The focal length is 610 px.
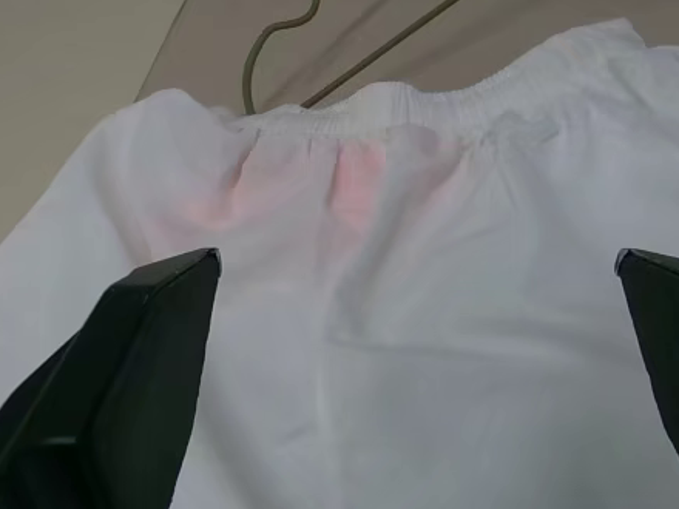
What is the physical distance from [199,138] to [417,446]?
0.686 feet

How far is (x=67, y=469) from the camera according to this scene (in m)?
0.06

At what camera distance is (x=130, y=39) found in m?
0.49

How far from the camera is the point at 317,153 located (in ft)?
1.01

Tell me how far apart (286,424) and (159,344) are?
16.6 cm

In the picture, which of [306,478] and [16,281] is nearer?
[306,478]

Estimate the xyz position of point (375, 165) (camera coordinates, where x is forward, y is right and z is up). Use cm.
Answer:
(29.1, 1.7, 4.3)

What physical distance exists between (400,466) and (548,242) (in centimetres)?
10.7

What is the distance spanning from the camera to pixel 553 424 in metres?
0.21

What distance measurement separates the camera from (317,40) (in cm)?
39.8

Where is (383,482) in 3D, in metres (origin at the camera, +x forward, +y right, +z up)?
(0.214, 0.015, -0.079)

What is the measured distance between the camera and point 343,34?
0.39 meters

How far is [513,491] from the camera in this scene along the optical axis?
201 mm

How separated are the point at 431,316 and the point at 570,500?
0.269 ft

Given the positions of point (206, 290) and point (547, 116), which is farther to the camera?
point (547, 116)

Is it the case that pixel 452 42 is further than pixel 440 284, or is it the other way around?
pixel 452 42

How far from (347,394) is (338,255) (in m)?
0.06

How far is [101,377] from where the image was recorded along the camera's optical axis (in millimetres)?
66

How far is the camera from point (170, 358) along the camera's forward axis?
81 mm

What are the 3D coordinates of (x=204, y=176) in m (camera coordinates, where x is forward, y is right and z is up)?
(0.324, -0.071, 0.041)

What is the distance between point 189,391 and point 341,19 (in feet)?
1.19

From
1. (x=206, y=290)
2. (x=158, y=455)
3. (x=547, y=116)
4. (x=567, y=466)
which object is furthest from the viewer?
(x=547, y=116)

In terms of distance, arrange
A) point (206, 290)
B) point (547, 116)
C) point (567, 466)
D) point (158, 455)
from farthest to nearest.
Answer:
point (547, 116) > point (567, 466) > point (206, 290) > point (158, 455)
